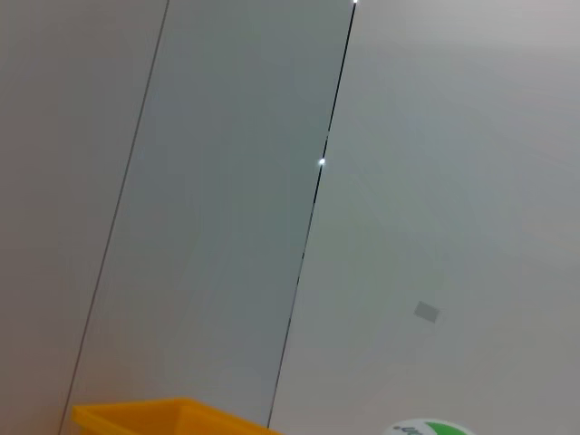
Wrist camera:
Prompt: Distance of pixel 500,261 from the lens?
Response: 741 mm.

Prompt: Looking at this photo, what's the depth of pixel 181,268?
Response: 590 mm.

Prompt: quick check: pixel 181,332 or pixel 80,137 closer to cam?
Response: Pixel 80,137.

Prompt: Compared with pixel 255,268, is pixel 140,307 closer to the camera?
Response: Yes.

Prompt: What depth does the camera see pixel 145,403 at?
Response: 514 mm.

